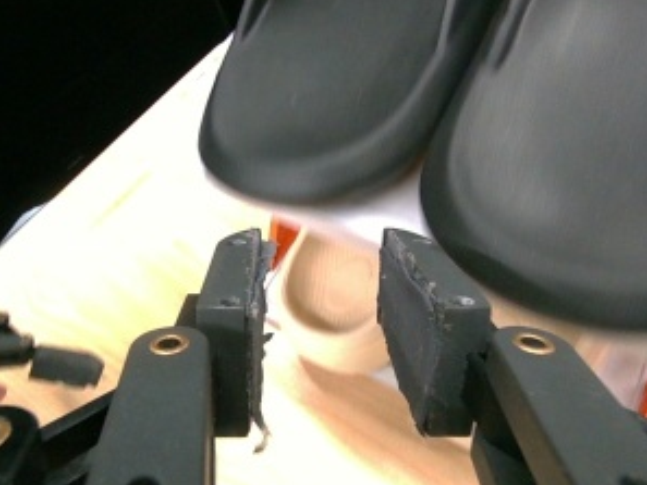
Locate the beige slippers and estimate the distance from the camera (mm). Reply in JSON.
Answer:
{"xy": [336, 309], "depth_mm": 278}

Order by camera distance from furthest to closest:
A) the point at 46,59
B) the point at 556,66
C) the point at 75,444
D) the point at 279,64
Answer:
1. the point at 46,59
2. the point at 279,64
3. the point at 556,66
4. the point at 75,444

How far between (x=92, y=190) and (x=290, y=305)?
0.953 feet

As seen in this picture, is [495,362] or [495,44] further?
[495,44]

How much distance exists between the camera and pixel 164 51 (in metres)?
1.27

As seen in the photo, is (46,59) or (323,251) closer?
(323,251)

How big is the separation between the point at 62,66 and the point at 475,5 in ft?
3.88

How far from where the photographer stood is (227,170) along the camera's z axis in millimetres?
192

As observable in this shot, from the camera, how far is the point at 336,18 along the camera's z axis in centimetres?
23.1

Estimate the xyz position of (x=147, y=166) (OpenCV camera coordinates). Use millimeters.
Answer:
(-176, -76, 459)

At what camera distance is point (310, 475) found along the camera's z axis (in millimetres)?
279

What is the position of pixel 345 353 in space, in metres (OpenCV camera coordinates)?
(0.011, 0.061, 0.261)

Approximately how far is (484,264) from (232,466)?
222 mm

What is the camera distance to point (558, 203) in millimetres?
155

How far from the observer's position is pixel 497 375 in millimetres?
69

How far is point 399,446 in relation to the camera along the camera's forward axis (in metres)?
0.28

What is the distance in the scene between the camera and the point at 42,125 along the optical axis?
44.21 inches

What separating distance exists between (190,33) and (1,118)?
55.2 cm
